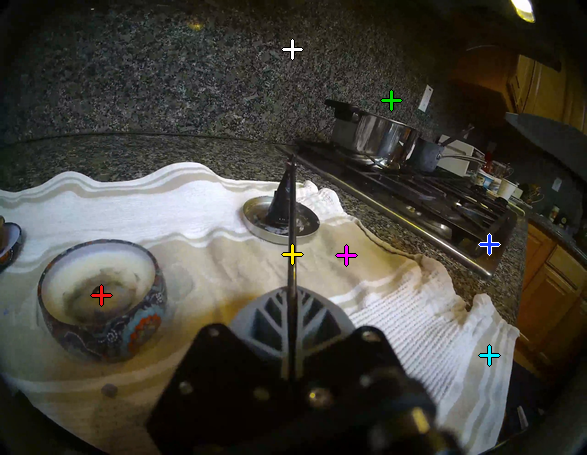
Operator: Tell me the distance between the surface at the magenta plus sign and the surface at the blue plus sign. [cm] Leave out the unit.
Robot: 33.1
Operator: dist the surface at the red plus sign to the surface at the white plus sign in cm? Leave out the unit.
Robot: 61.8
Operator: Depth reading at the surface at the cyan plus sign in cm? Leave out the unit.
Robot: 13.8
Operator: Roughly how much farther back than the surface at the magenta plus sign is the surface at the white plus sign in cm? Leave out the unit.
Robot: 27.9
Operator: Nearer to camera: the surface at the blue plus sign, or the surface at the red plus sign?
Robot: surface at the red plus sign
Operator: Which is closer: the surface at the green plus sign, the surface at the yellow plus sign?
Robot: surface at the yellow plus sign
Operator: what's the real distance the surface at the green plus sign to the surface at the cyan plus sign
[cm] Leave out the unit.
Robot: 89.3
